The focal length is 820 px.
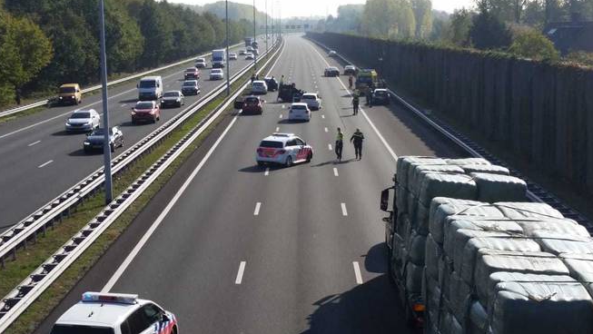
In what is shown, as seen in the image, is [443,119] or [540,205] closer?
[540,205]

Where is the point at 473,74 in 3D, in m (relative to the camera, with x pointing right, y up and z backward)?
(12.01, 6.25, -55.86)

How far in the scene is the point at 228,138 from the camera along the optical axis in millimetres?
51797

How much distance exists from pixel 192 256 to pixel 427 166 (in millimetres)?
8396

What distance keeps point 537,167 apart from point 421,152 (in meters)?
6.75

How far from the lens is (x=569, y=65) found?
119ft

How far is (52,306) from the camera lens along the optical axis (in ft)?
62.5

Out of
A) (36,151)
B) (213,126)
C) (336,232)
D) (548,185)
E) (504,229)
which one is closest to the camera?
(504,229)

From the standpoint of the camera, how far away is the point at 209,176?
124 feet

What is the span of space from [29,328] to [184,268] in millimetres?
5721

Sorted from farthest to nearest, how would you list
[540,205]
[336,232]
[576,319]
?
[336,232]
[540,205]
[576,319]

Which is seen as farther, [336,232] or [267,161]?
[267,161]

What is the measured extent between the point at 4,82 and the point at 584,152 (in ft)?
169

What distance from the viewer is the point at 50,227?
2702 centimetres

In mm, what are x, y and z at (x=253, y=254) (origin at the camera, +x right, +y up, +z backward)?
(-1251, -2569, -23954)

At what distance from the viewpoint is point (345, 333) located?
17.6 metres

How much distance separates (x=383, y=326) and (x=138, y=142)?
103 feet

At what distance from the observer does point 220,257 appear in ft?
77.6

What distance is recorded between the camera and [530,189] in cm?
3276

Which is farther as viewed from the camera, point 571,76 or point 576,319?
point 571,76

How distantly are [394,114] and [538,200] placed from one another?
1398 inches

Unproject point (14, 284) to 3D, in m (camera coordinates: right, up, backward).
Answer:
(-7.14, -2.97, -20.53)

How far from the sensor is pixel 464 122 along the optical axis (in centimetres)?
5764
